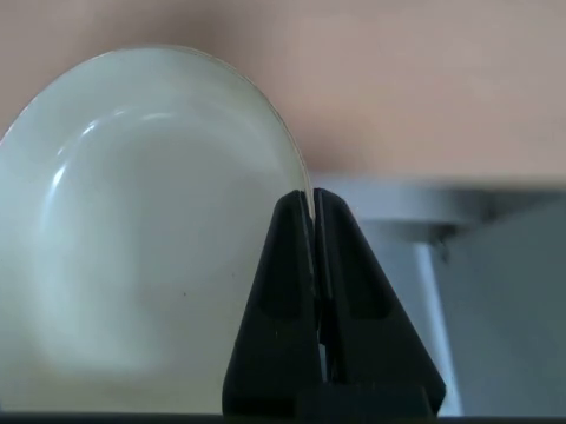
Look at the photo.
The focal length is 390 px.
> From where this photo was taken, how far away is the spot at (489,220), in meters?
0.546 meters
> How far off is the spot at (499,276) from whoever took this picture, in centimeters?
53.7 centimeters
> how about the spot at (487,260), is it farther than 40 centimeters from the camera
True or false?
true
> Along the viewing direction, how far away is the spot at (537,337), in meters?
0.455 meters
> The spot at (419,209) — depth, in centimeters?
57.9 centimeters
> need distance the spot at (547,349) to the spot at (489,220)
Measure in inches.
7.1 inches
